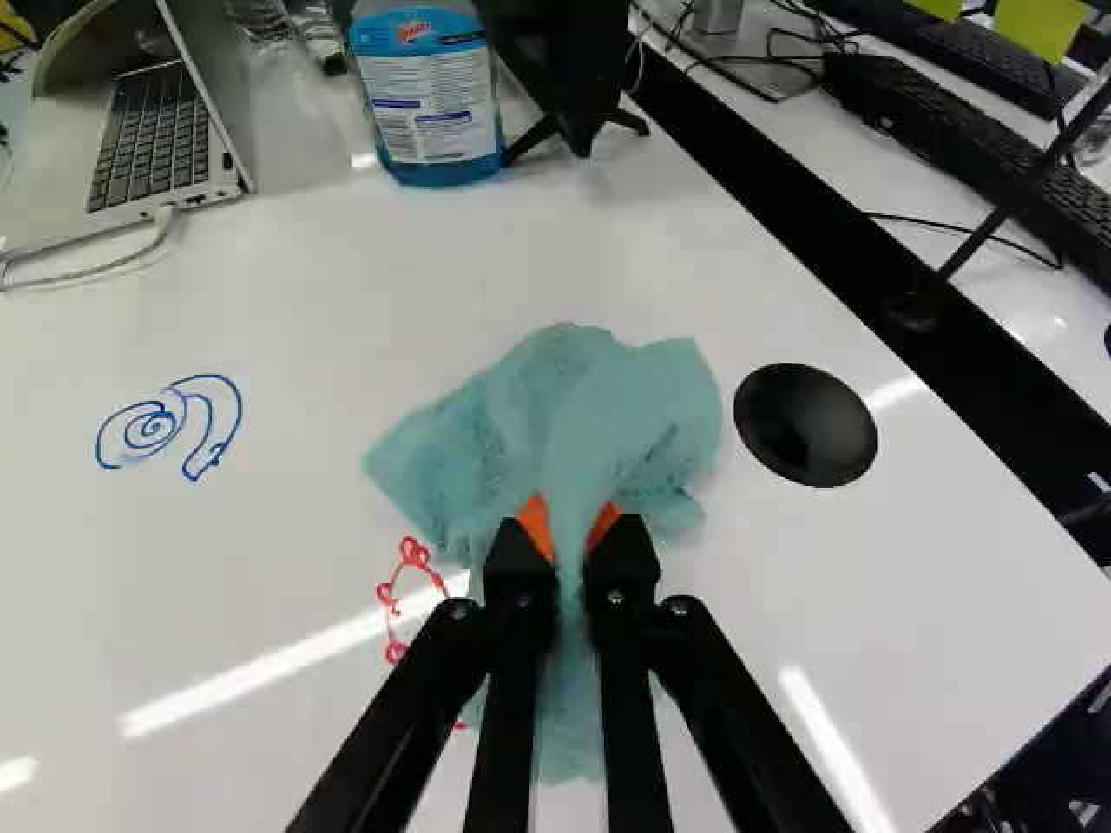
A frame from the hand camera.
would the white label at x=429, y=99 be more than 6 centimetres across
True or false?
True.

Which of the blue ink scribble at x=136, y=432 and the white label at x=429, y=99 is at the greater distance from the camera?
The white label.

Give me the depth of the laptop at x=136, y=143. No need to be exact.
37 centimetres.

